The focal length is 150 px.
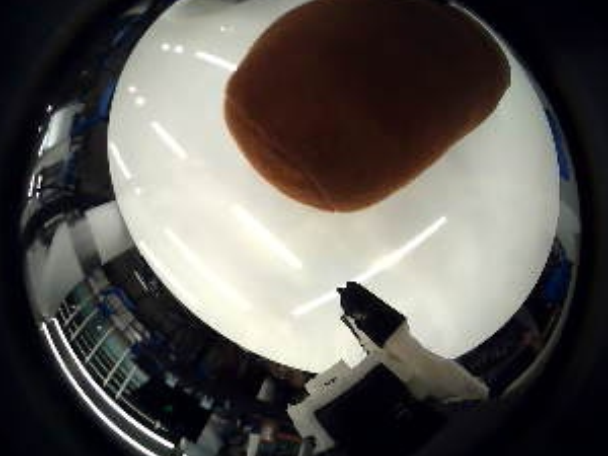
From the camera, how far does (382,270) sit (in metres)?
0.11

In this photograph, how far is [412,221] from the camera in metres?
0.10

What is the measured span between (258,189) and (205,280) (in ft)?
0.41

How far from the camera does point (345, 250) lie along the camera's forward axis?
110 millimetres

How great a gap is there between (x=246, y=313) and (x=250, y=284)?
50 mm

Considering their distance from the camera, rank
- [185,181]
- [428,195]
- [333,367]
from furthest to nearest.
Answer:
[333,367] → [185,181] → [428,195]

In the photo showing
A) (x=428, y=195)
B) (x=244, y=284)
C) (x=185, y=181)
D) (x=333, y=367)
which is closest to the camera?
(x=428, y=195)

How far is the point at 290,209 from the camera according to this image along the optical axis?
0.10 m

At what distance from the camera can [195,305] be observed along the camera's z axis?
0.17 m

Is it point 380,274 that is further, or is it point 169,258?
point 169,258

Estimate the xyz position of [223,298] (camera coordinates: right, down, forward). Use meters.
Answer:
(-0.092, 0.082, 0.153)

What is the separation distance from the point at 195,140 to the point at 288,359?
0.30m

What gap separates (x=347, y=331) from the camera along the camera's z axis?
143mm

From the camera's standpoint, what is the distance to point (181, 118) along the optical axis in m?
0.09

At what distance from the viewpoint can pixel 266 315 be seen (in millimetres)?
150

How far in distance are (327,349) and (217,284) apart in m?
0.16

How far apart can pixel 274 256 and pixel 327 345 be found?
13.9 centimetres

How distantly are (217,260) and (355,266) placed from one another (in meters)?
0.12

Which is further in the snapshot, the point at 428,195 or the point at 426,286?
the point at 426,286

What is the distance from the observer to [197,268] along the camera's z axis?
0.468 feet

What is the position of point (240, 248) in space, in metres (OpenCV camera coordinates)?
(-0.055, 0.017, 0.123)

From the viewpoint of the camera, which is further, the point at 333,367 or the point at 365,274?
the point at 333,367

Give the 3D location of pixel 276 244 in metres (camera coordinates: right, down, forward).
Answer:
(-0.021, 0.013, 0.117)
